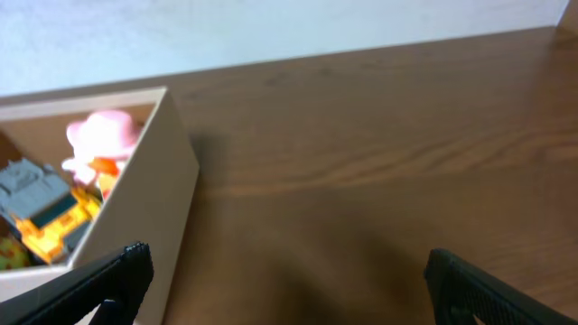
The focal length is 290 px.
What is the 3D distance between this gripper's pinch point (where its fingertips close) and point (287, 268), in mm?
146

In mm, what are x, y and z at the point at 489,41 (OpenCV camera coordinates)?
(370, -219, 529)

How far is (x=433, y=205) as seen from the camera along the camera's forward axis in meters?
0.26

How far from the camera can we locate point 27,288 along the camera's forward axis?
14.1 centimetres

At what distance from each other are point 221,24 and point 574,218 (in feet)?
1.73

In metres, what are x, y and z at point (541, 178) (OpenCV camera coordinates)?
(0.239, 0.016, 0.272)

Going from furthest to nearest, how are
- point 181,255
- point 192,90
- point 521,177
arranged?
1. point 192,90
2. point 521,177
3. point 181,255

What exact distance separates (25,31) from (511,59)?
31.61 inches

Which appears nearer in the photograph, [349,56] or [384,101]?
[384,101]

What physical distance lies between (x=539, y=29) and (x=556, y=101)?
0.29 m

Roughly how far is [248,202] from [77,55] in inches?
18.64

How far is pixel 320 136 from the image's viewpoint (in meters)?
0.36

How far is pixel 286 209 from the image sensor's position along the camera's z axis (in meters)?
0.28

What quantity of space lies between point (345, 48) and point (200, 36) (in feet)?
0.89

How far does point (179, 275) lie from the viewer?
0.24 metres

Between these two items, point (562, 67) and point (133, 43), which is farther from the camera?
point (133, 43)

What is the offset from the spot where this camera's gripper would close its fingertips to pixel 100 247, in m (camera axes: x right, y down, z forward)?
(-0.097, 0.011, 0.058)

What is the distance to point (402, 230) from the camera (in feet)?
0.81

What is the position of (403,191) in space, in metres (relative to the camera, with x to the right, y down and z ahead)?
(0.111, 0.029, 0.278)

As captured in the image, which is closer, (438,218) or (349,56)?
(438,218)

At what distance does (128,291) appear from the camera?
0.09 metres

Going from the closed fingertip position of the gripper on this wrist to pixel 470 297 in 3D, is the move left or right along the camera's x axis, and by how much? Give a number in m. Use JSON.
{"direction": "right", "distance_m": 0.047}

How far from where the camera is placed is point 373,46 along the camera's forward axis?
0.56 m

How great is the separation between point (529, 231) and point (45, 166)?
40.9 centimetres

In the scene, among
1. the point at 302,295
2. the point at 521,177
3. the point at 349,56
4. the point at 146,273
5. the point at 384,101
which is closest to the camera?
the point at 146,273

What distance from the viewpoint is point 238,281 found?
22.8 centimetres

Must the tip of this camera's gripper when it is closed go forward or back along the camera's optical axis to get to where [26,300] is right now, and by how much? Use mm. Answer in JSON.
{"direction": "back", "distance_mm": 34}
